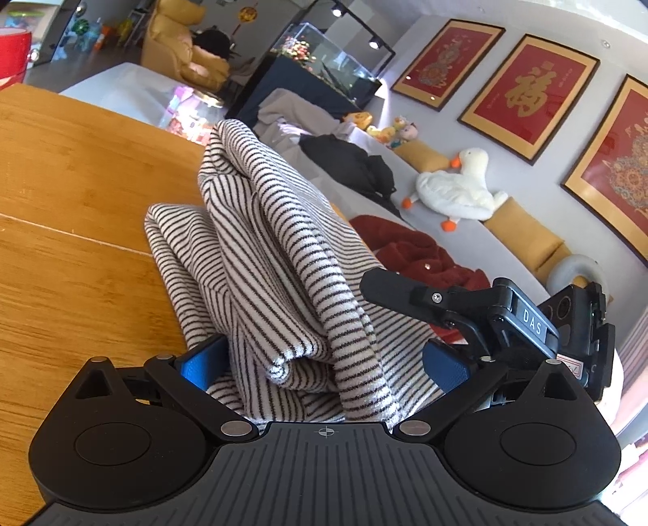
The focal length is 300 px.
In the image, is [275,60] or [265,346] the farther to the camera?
[275,60]

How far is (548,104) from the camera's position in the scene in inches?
51.43

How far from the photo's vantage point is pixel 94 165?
19.3cm

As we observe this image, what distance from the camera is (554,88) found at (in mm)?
1270

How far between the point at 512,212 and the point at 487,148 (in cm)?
52.6

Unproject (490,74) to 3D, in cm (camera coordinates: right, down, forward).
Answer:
(122.3, -143.0, 165.5)

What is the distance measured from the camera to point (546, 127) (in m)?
1.322

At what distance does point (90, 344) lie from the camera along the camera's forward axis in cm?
10.5

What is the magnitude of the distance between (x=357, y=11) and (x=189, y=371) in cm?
446.4

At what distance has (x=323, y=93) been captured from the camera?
2.278 metres

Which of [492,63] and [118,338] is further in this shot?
[492,63]

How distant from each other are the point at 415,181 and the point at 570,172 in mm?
948

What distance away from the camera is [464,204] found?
142.8 centimetres

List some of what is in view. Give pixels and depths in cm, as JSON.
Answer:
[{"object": "wooden table", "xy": [73, 194], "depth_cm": 15.6}, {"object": "black-and-white striped garment", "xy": [275, 259], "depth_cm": 13.0}, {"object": "grey sofa", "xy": [465, 243], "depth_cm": 140.0}]

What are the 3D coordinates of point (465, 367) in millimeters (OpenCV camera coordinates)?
(51, 36, 99)

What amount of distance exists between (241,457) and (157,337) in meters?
0.112

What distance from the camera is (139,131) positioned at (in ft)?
0.953

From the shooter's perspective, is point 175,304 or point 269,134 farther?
point 269,134
